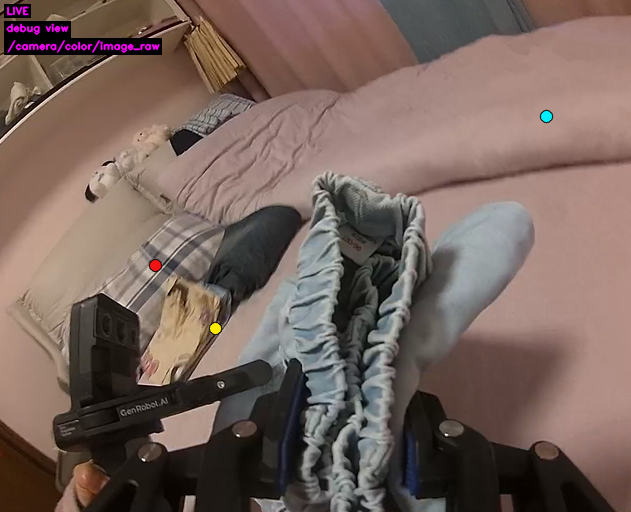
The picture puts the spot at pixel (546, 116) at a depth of 30.8 cm.
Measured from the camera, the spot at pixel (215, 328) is 60.8 cm away.
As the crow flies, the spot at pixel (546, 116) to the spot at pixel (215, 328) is 66.0 cm.
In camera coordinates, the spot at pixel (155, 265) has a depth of 82.1 cm.
